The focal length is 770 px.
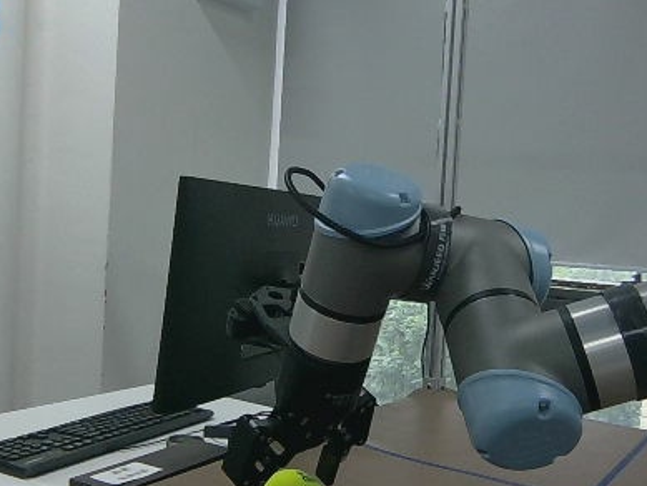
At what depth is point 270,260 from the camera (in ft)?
4.05

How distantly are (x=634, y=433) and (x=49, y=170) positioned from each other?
1988 mm

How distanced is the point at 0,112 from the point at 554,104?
5.789ft

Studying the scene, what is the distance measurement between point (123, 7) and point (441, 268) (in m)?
2.07

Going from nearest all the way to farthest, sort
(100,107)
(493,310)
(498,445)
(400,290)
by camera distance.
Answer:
(498,445)
(493,310)
(400,290)
(100,107)

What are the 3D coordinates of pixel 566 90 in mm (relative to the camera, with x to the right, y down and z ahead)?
(784, -491, 2474)

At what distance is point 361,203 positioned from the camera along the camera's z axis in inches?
22.20

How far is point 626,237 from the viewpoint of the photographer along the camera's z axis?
2384mm

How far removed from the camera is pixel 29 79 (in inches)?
100.95

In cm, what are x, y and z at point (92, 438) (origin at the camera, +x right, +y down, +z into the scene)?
(-38.4, 32.6, 129.5)

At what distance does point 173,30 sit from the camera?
2.57 m

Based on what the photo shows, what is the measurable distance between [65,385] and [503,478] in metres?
1.89

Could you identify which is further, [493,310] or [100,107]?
[100,107]

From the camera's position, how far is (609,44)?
240.7cm

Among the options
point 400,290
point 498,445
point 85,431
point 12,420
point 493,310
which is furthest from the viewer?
point 12,420

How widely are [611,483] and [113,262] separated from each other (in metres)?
1.82

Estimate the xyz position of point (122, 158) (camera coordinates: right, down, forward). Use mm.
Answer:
(-619, -258, 2424)

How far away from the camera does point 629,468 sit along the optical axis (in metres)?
0.98

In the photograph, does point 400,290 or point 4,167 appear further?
point 4,167

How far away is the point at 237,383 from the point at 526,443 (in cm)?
74.3

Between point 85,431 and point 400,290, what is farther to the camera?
point 85,431

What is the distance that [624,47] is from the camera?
2.38 meters

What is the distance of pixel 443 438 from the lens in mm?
1078
